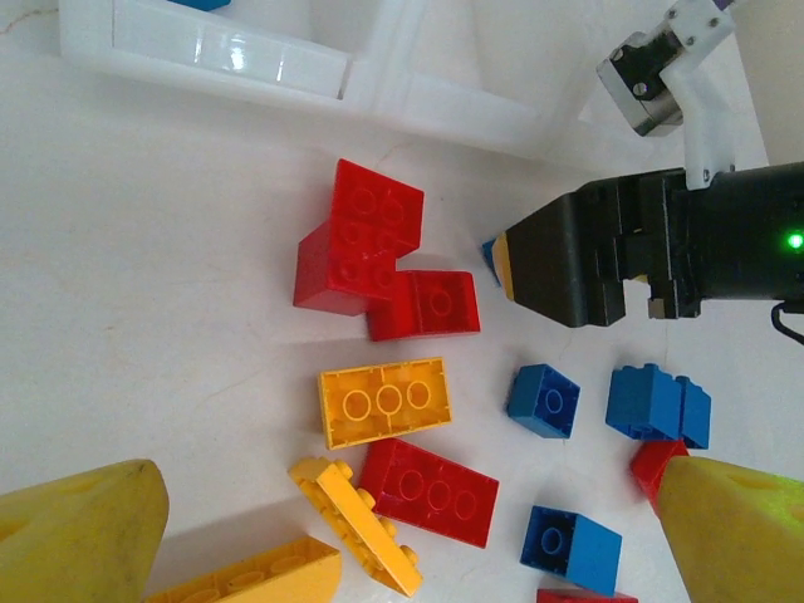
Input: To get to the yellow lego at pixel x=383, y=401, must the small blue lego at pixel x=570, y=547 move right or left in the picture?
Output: left
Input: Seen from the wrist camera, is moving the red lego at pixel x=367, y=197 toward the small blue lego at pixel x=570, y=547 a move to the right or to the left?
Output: right
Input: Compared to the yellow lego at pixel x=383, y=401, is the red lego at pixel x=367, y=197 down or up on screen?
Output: up
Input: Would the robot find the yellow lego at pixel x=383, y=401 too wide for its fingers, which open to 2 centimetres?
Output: yep
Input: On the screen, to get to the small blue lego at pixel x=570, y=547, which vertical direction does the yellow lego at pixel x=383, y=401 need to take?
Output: down
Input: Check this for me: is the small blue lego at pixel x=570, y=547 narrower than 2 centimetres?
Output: nope
